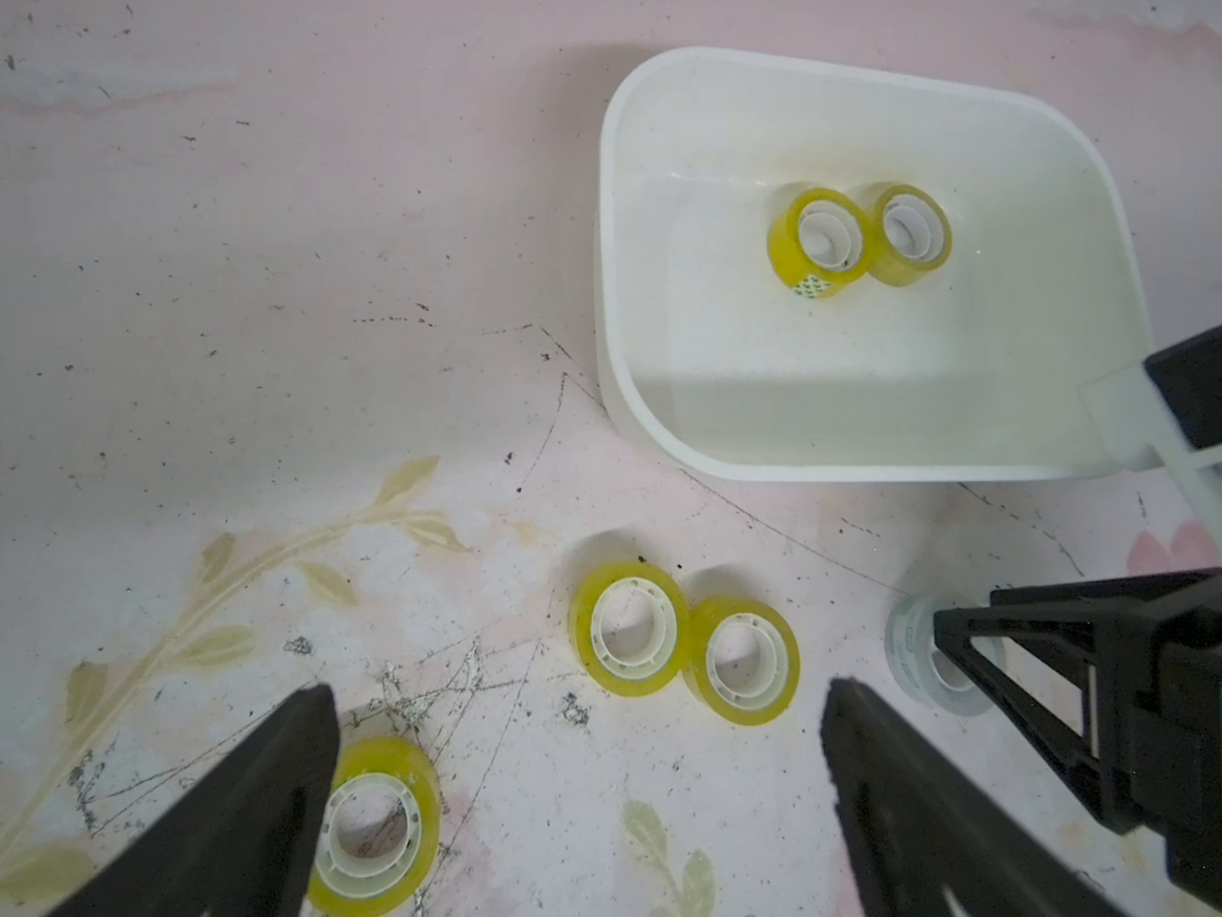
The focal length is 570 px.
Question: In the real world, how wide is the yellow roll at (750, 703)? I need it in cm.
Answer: Approx. 4.8 cm

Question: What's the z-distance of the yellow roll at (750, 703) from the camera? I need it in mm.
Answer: Approx. 229 mm

